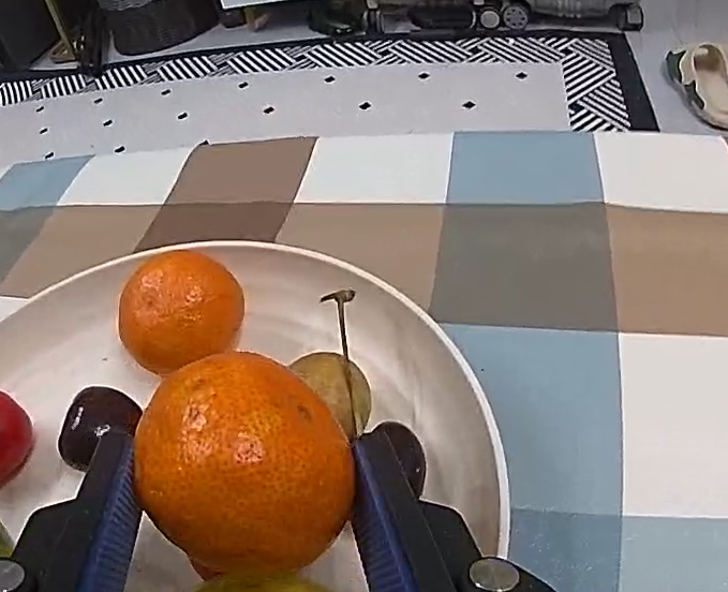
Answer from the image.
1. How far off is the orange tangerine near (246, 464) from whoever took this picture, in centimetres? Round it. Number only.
10
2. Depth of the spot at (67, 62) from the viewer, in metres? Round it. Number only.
1.69
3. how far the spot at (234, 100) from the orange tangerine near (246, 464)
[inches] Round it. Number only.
51
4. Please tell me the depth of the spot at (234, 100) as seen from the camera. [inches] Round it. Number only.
51
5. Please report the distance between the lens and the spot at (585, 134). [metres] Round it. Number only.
0.28
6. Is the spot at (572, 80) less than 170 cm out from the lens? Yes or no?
Yes.
